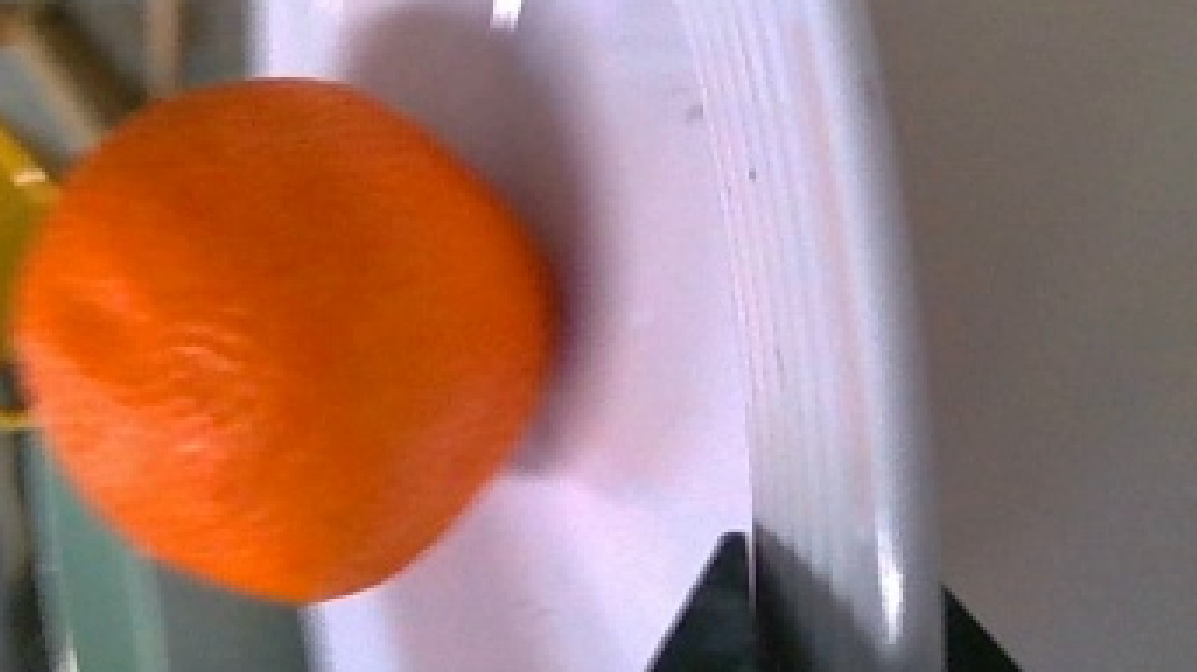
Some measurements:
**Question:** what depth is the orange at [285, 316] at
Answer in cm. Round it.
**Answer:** I'd say 16 cm.

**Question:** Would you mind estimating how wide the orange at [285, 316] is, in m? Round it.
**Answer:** Close to 0.06 m.

